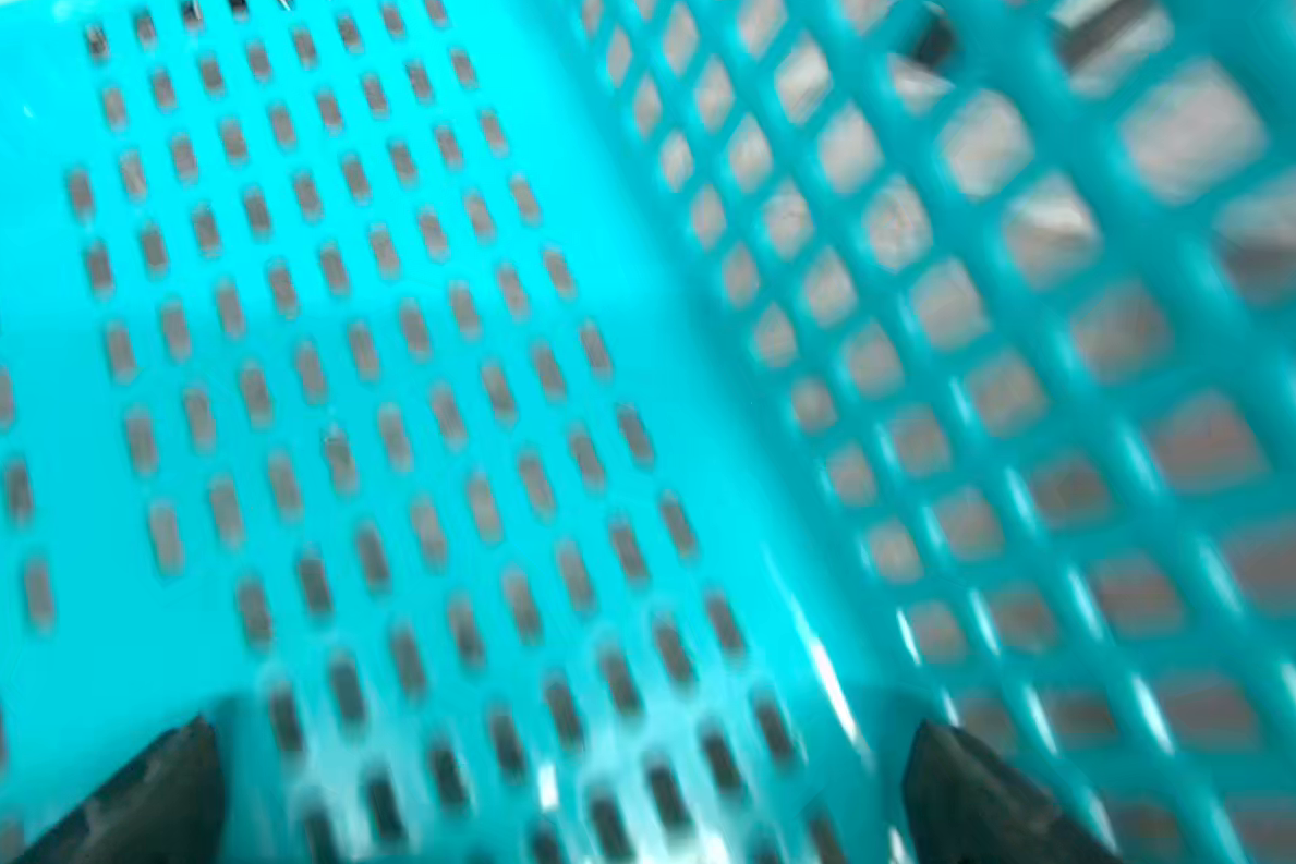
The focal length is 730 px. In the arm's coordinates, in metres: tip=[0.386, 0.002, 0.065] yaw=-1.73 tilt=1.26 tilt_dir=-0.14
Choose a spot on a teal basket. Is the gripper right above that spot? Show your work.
Teal basket: pixel (329, 307)
Where the gripper would land: (581, 832)
Offset right in the picture ≈ -0.042 m
Offset up in the picture ≈ 0.070 m
Picture right, in the arm's axes = (cos(yaw), sin(yaw)) = (cos(-1.73), sin(-1.73)) = (-0.159, -0.987)
Picture up, in the arm's axes = (-sin(yaw), cos(yaw)) = (0.987, -0.159)
Move = offset right · picture right + offset up · picture up = -0.042 · (-0.159, -0.987) + 0.070 · (0.987, -0.159) = (0.076, 0.030) m
Goal = tip + move = (0.386, 0.002) + (0.076, 0.030) = (0.462, 0.032) m
Length of the move = √(0.076² + 0.030²) = 0.082 m
Lined up (within 0.02 m)? 0.082 ≥ 0.02, so no
